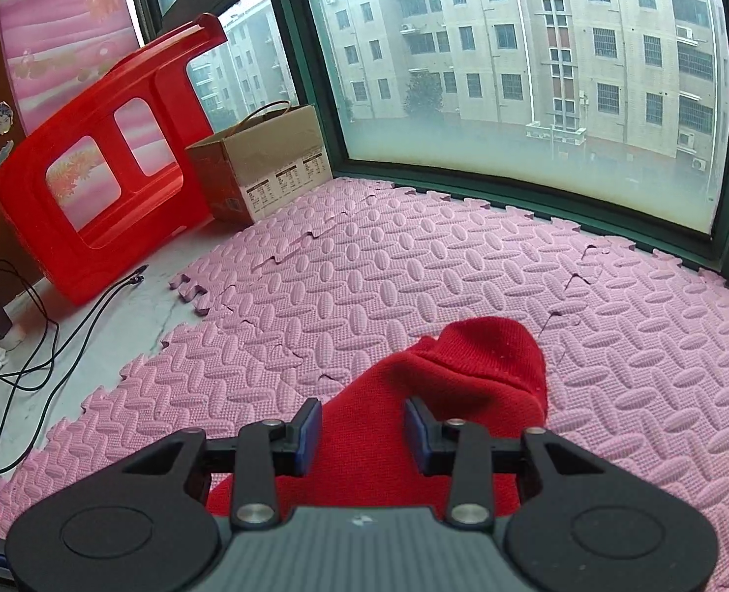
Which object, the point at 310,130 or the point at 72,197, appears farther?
the point at 72,197

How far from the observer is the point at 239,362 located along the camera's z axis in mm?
275

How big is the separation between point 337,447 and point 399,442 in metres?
0.027

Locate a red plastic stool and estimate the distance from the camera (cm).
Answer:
(96, 175), 75.3 cm

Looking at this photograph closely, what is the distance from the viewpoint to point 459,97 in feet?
1.344

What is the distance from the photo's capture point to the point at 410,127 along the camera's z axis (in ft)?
1.614

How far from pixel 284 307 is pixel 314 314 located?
0.035 meters

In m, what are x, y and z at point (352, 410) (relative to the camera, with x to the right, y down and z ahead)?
(-0.005, 0.050, 0.155)

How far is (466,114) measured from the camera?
419 mm

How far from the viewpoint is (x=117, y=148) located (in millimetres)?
683

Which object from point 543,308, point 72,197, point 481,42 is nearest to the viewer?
point 543,308

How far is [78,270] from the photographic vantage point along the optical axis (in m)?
0.438

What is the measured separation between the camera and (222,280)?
0.386m

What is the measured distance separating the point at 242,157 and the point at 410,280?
1.028 feet

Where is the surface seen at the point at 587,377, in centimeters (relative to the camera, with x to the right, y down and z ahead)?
(14.0, 4.9, 19.5)

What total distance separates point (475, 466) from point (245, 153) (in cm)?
49.6

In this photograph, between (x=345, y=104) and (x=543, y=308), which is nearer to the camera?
(x=543, y=308)

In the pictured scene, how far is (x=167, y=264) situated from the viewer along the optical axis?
0.491m

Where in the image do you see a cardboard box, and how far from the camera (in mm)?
(263,162), 490 mm
